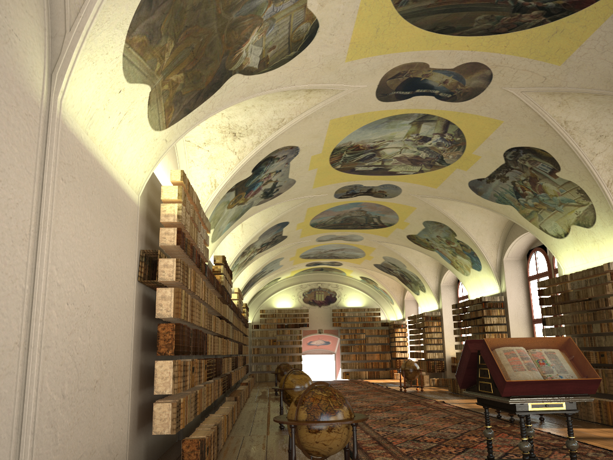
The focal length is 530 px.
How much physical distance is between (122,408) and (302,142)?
814 cm

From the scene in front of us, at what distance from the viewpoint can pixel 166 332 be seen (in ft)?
26.5

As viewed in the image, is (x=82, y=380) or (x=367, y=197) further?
(x=367, y=197)

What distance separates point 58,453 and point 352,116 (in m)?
9.83

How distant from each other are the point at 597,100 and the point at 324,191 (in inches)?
361

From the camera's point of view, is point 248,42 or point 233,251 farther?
point 233,251

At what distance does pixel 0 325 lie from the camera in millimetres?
4032

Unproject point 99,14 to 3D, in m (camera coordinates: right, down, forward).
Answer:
(-1.97, -2.15, 5.04)

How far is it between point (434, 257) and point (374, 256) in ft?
17.9

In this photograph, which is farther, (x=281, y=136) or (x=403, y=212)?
(x=403, y=212)

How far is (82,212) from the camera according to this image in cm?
556

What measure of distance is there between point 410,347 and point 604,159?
20.1m

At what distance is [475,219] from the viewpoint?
20054 mm

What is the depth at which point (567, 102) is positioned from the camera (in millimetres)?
11587

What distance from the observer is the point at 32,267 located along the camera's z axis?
4579 mm

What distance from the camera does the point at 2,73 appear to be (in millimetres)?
4095

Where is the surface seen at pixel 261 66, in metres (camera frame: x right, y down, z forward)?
(-0.74, -2.89, 8.82)

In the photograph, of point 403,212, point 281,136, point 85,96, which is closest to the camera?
point 85,96

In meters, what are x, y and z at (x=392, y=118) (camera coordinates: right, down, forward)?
(2.14, -3.03, 13.21)

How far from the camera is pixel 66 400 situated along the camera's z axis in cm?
511

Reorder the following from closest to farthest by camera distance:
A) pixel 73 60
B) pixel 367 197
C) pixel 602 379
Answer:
pixel 73 60 < pixel 602 379 < pixel 367 197

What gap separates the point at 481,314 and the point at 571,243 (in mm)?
5910

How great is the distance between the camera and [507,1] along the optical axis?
29.0ft
